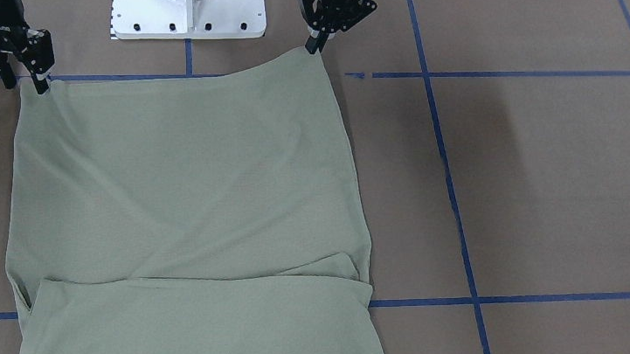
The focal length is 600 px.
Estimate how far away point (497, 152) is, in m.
0.967
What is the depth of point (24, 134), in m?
0.926
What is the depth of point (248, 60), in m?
1.015
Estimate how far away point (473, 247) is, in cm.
88.9
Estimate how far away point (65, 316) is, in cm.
79.1
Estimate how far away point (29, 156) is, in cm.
91.6
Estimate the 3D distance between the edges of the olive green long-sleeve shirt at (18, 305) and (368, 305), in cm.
47.0
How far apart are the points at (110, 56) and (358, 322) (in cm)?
59.5
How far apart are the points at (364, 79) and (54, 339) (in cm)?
64.2
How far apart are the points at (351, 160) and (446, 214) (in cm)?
16.4
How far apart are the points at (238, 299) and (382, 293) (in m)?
0.205
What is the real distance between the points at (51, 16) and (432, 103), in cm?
66.4
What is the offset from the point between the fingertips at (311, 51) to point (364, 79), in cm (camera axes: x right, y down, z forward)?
10.4, 1.4, 11.6
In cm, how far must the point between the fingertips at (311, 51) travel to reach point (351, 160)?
17.4
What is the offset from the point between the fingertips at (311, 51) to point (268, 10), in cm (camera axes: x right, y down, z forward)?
-5.4, -12.1, 16.4
